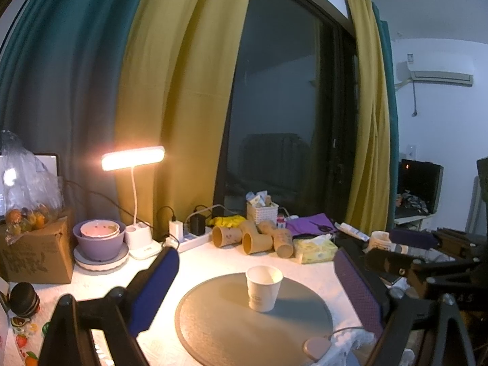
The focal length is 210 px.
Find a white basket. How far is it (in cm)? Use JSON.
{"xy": [259, 214], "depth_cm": 77.7}
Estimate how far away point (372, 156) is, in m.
1.187
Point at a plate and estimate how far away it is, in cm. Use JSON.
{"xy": [120, 259], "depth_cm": 45.2}
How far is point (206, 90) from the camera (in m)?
0.595
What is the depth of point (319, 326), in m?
0.333
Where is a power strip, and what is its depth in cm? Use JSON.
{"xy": [191, 241], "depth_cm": 64.3}
